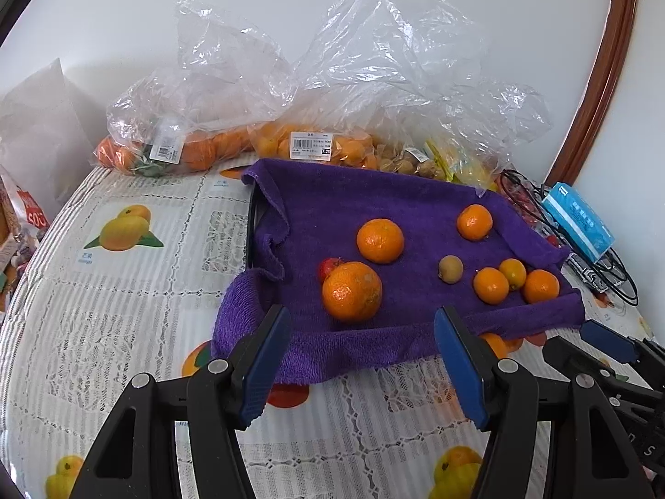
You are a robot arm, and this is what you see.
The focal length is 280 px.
Given the big mandarin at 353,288, is the purple towel-covered tray at 315,206 down or up from it in the picture? up
If the big mandarin stays put, does the purple towel-covered tray at 315,206 need a nudge closer to the camera or farther from the camera to meet it? closer
Assess: is the big mandarin narrow enough for a finger spread of 3 centimetres? Answer yes or no. No.
